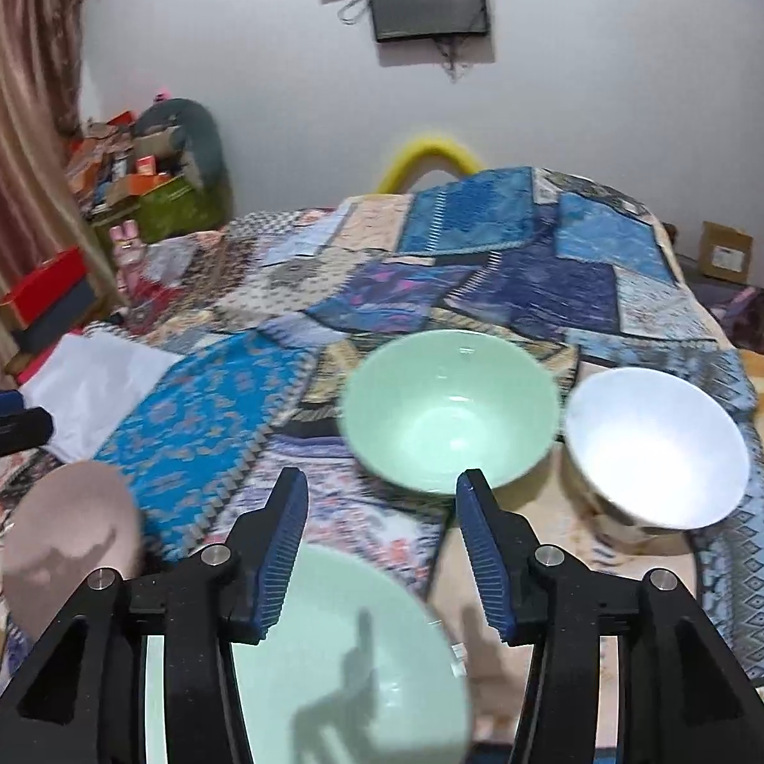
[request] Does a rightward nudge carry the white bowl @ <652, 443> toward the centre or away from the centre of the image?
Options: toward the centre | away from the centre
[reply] away from the centre
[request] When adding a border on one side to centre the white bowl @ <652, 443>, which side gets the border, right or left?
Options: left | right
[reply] right
